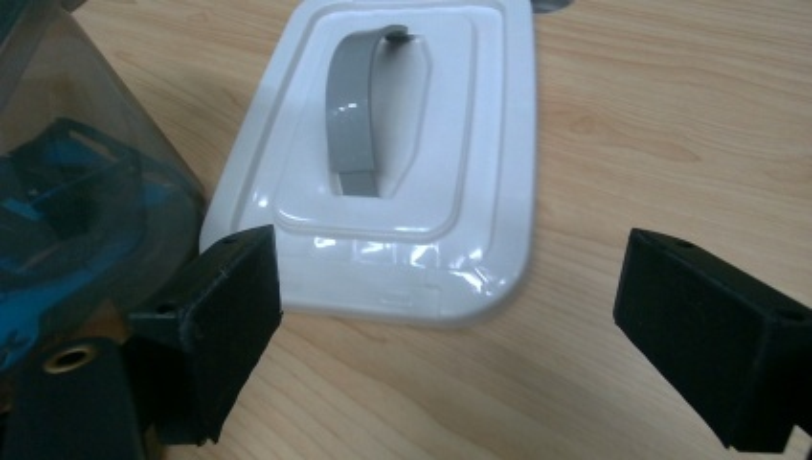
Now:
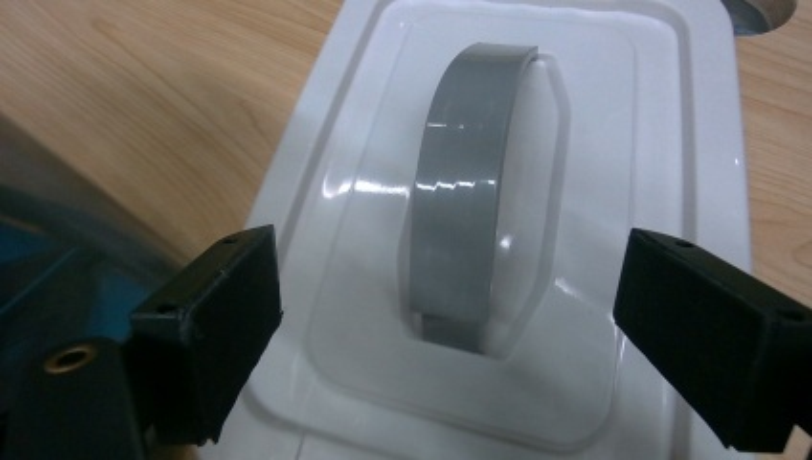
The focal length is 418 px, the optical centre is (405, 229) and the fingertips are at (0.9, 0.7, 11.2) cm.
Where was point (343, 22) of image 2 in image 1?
[288, 32]
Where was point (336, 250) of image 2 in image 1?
[289, 159]
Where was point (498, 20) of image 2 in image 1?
[390, 19]
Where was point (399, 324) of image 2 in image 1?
[329, 189]
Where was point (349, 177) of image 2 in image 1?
[296, 119]
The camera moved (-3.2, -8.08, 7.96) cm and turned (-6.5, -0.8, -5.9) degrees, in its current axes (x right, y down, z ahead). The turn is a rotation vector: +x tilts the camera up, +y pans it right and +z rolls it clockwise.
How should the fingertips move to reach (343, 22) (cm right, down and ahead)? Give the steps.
Same point in image 1: (288, 32)
Lens distortion: small
Corrected for the turn = (288, 32) rotated by (6.5, 0.8, 5.9) degrees = (312, -40)
Shift in y = -40 − 22 = -62 px
Pixels from centre = -40 − 229 = -269 px
Depth = (focal length × move down − pixels from centre × move ahead) ÷ shift = (418 × (-8.08) − (-269) × 7.96) ÷ (-62) = (-3377.44 − (-2141.24)) ÷ (-62) = -1236.2 ÷ (-62) = 19.9 cm
Right of the camera = (x − centre x) × depth ÷ focal length = (343 − 405) × 19.9 ÷ 418 = -3.0 cm
Down from the camera = (y − centre y) × depth ÷ focal length = (22 − 229) × 19.9 ÷ 418 = -9.9 cm
From the fingertips = (right, down, depth) − fingertips = (-3.0, -9.9, 19.9) − (0.9, 0.7, 11.2) = (-3.9, -10.6, 8.7) cm
Between the fingers? no
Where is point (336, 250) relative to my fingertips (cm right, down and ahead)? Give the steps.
Same point in image 1: (289, 159)
Lens distortion: small
Corrected for the turn = (289, 159) rotated by (6.5, 0.8, 5.9) degrees = (303, 98)
Shift in y = 98 − 250 = -152 px
Pixels from centre = 98 − 229 = -131 px
Depth = (focal length × move down − pixels from centre × move ahead) ÷ shift = (418 × (-8.08) − (-131) × 7.96) ÷ (-152) = (-3377.44 − (-1042.76)) ÷ (-152) = -2334.68 ÷ (-152) = 15.4 cm
Right of the camera = (x − centre x) × depth ÷ focal length = (336 − 405) × 15.4 ÷ 418 = -2.5 cm
Down from the camera = (y − centre y) × depth ÷ focal length = (250 − 229) × 15.4 ÷ 418 = 0.8 cm
From the fingertips = (right, down, depth) − fingertips = (-2.5, 0.8, 15.4) − (0.9, 0.7, 11.2) = (-3.4, 0.1, 4.2) cm
Between the fingers? no
